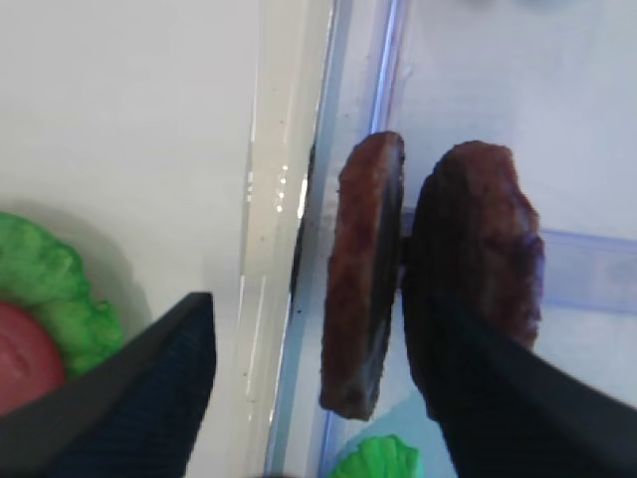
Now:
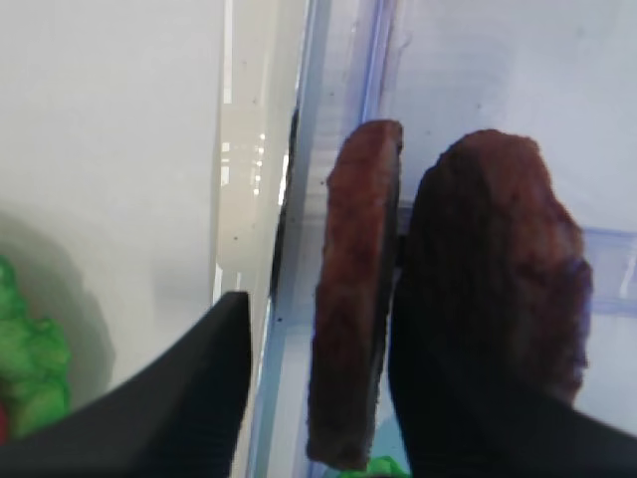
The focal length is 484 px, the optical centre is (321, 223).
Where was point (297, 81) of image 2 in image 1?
[316, 104]
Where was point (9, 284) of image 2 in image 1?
[76, 271]
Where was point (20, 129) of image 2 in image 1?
[88, 145]
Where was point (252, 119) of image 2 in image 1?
[278, 136]
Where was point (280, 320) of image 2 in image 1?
[299, 312]
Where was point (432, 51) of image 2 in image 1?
[432, 79]
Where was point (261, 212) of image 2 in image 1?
[285, 216]
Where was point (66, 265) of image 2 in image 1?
[120, 259]
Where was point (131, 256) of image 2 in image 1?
[174, 252]
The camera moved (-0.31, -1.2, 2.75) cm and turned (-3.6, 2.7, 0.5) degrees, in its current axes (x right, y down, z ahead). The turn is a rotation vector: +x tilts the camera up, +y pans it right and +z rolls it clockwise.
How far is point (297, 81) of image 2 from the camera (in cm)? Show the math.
Match in image 1: (316, 104)
Lens distortion: small
Corrected for the turn = (316, 104) rotated by (3.6, -2.7, -0.5) degrees = (292, 71)
Parallax in y = 71 - 81 = -10 px
Pixels from centre = 71 - 223 = -152 px
Depth = (focal length × move down - pixels from centre × move ahead) / parallax = (484 × (-1.2) - (-152) × 2.75) / (-10) = (-580.8 - (-418)) / (-10) = -162.8 / (-10) = 16.3 cm
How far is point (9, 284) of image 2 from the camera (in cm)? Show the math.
Match in image 1: (76, 271)
Lens distortion: small
Corrected for the turn = (76, 271) rotated by (3.6, -2.7, -0.5) degrees = (48, 244)
Parallax in y = 244 - 284 = -40 px
Pixels from centre = 244 - 223 = 21 px
Depth = (focal length × move down - pixels from centre × move ahead) / parallax = (484 × (-1.2) - 21 × 2.75) / (-40) = (-580.8 - 57.75) / (-40) = -638.55 / (-40) = 16.0 cm
